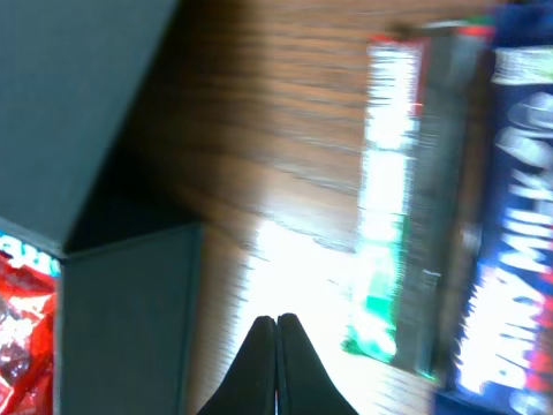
If I drew a straight line from the spot at (134, 172) to the spot at (25, 258), how long would it be? (Unit: metres) Number only. 0.075
camera to the spot at (234, 93) distance pls
(Unit: metres) Number only. 0.180
how far away is the spot at (134, 172) from the camera in this shot
(Unit: metres) Number only. 0.216
Report the depth value at the spot at (149, 286). (Unit: metres) Number only. 0.171
closer one? the spot at (25, 258) / the spot at (247, 383) spot at (247, 383)
How far into the scene is the spot at (441, 364), counting from the camera? (Unit: metres) Number only. 0.142
how far between the spot at (149, 286) and the spot at (234, 93)
(Unit: metres) Number only. 0.099
Please estimate how far the spot at (441, 364) lies from the spot at (540, 270). (Unit: metres) Number only. 0.051
